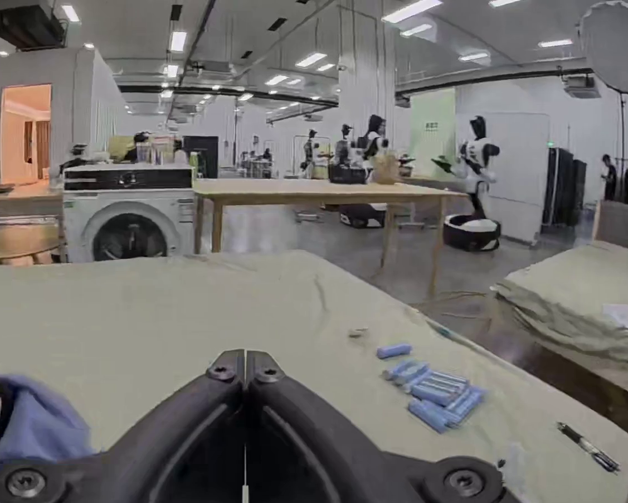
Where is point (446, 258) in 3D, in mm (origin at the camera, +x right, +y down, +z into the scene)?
(1405, 98, 3231)

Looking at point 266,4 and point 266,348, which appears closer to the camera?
point 266,348

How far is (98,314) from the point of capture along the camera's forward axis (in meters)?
0.531

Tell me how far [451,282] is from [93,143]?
6407 mm

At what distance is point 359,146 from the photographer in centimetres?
432.4

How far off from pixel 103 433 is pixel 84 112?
20.961 ft

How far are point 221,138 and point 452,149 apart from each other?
18.147 ft

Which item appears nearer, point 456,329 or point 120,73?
point 456,329

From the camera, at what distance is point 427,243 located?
3.709 metres

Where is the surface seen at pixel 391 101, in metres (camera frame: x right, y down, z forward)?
(1.838, -3.210, 6.435)

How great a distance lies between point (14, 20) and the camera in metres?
2.348

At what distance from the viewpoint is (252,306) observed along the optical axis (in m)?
0.674

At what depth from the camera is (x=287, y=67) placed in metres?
7.729

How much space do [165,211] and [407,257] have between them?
2.466m

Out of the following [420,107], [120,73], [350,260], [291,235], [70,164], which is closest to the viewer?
[70,164]

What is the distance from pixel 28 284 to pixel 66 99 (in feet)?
19.547

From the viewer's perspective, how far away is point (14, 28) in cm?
246.7

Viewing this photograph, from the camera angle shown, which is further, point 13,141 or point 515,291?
point 13,141

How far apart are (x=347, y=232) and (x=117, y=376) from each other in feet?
12.333

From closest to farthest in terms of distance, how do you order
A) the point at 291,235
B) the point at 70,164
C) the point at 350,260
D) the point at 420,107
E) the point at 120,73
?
the point at 70,164
the point at 350,260
the point at 291,235
the point at 420,107
the point at 120,73

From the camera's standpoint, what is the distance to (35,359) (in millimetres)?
353

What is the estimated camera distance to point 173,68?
658.9cm

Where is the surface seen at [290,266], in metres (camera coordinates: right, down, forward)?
(-0.071, 0.046, 0.950)
